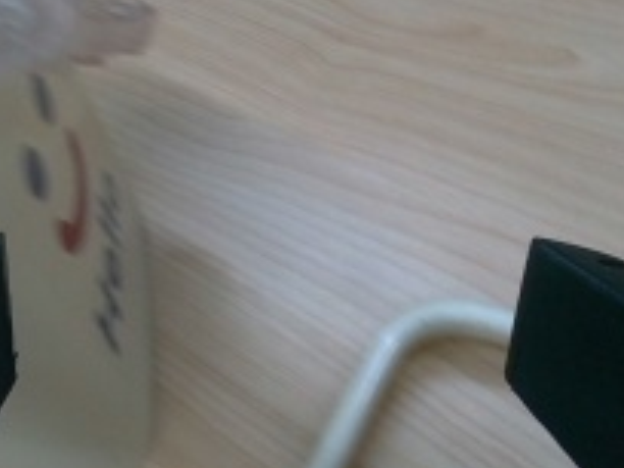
Operator: Quick check: how far is the surface at (x=237, y=466) from the surface at (x=445, y=359)?
1. 0.045 meters
2. 0.078 meters
3. 0.026 meters
4. 0.135 meters
Robot: 2
Operator: Depth-wise, the surface at (x=438, y=194) or the surface at (x=445, y=359): which comes first?
1. the surface at (x=438, y=194)
2. the surface at (x=445, y=359)
Robot: 2
Operator: Checking: how far is the surface at (x=197, y=56) from the surface at (x=203, y=111)?
1. 0.041 meters
2. 0.080 meters
Robot: 1
Operator: Is the surface at (x=163, y=90) in front of the surface at (x=237, y=466), as seen from the camera?
1. No
2. Yes
Robot: 1
Operator: Find the real distance, not the image one, between the surface at (x=469, y=442) and the surface at (x=163, y=90).
1. 0.215 meters
2. 0.130 meters
3. 0.047 meters
4. 0.078 meters
Robot: 1
Operator: How far does the camera sit from the surface at (x=197, y=56)?
1. 0.338 meters
2. 0.657 meters
Robot: 1
Operator: Estimate depth: the surface at (x=203, y=111).
1. 0.314 meters
2. 0.146 meters
3. 0.068 meters
4. 0.032 meters
Robot: 1
Operator: From where this photo was taken, how far away is the surface at (x=469, y=442)?
1. 0.327 meters
2. 0.217 meters
Robot: 2
